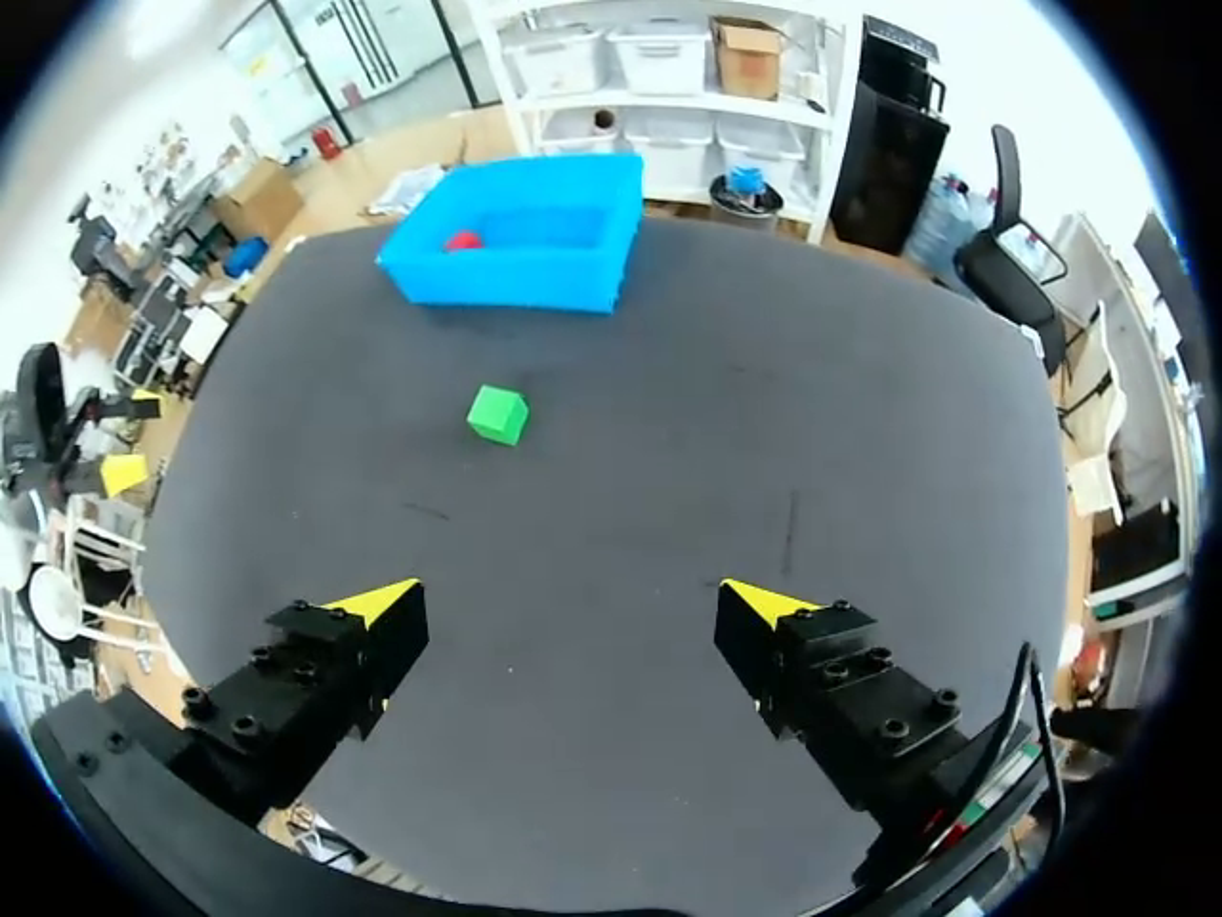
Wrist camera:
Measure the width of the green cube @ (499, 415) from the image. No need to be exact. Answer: 4 centimetres
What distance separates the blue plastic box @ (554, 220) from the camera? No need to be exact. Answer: 39 centimetres
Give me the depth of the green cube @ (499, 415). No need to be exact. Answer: 27 centimetres
